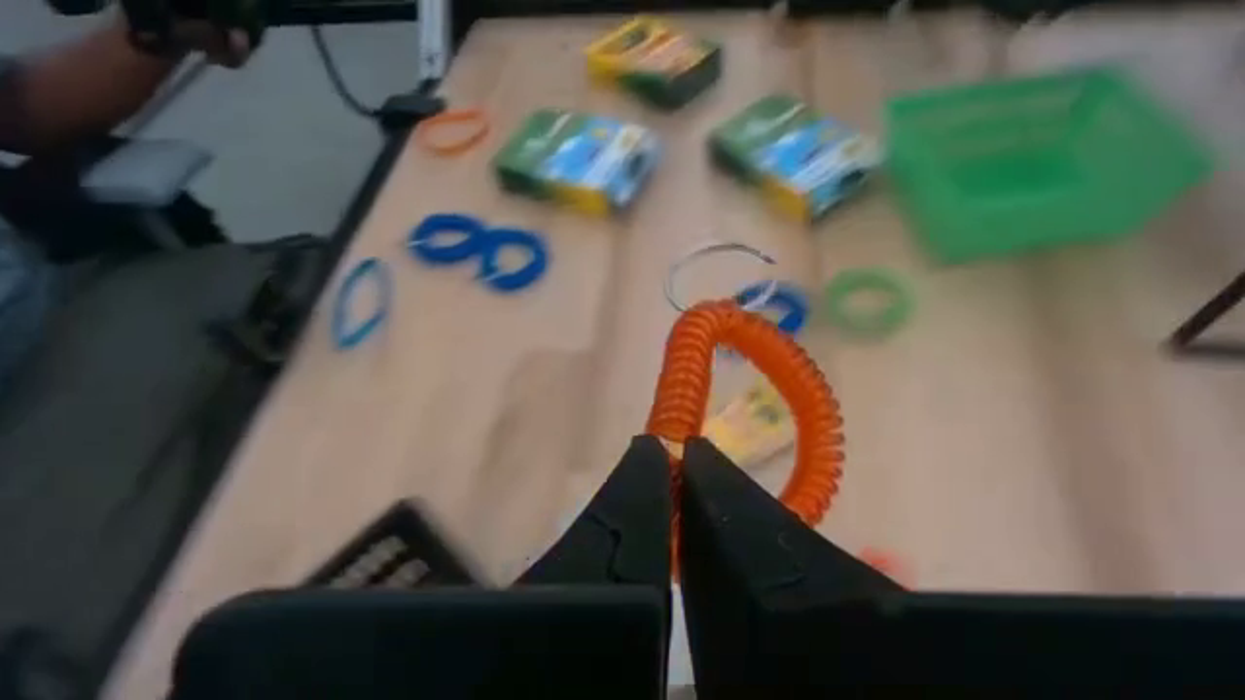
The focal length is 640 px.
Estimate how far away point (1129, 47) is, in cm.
50.9
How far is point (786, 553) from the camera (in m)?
0.066
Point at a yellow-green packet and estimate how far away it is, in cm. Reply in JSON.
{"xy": [654, 55], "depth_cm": 52.8}
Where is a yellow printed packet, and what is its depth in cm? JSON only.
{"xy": [746, 420], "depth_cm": 32.6}
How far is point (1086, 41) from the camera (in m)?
0.520
